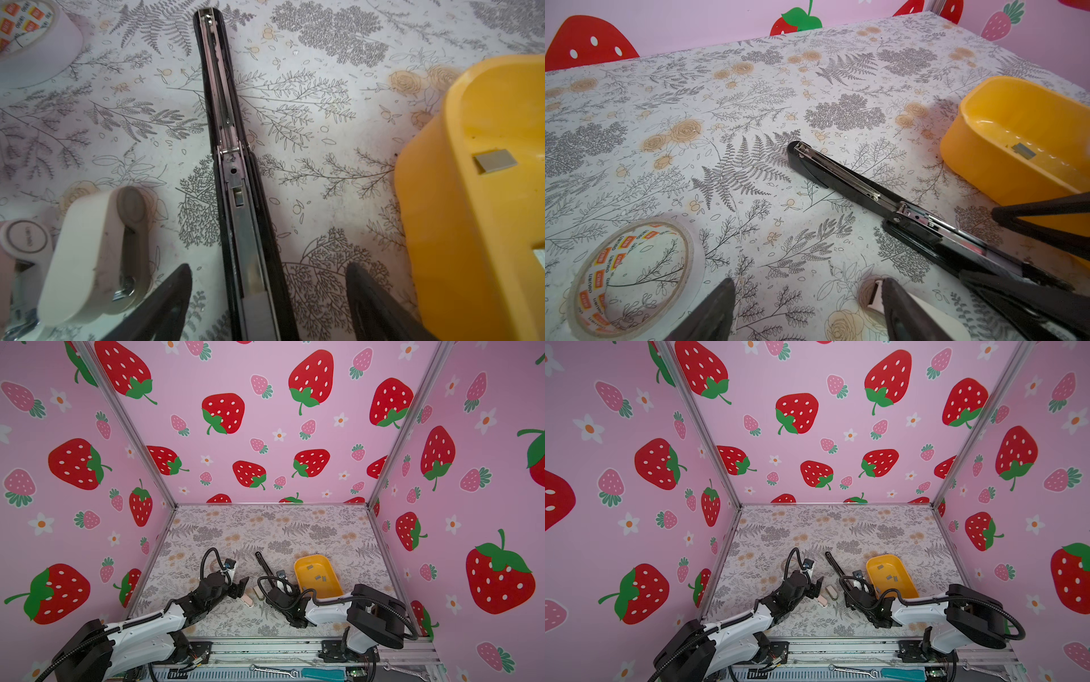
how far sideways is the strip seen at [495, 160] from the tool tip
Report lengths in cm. 16.5 to the right
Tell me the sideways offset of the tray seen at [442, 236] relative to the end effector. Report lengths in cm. 8.4 to the right
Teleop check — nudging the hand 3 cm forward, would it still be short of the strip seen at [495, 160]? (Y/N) Y
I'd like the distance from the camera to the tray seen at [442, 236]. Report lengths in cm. 9.1
